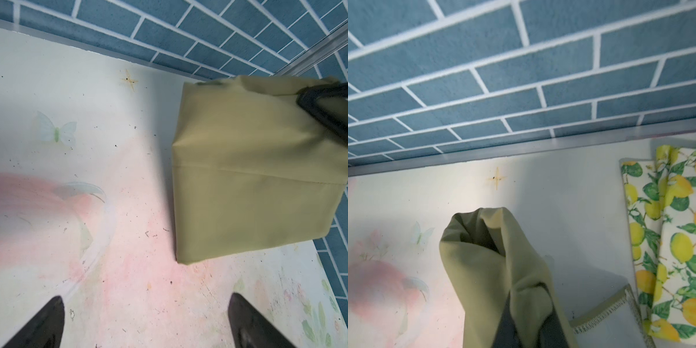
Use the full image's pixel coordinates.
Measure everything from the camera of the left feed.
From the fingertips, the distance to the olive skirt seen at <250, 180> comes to 0.182 m.
